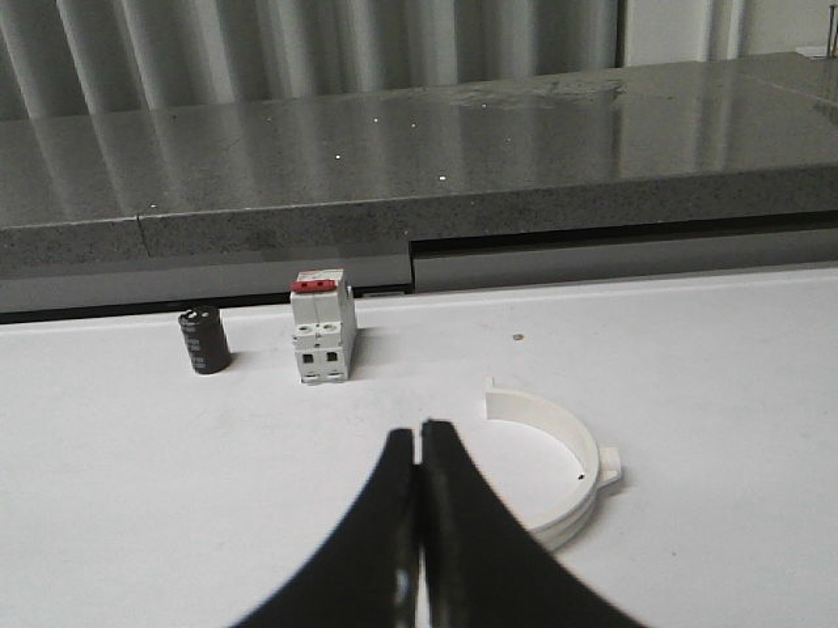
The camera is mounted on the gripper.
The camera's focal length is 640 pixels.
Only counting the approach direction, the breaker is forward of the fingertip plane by 336 millimeters.
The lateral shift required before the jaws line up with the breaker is 73 millimeters left.
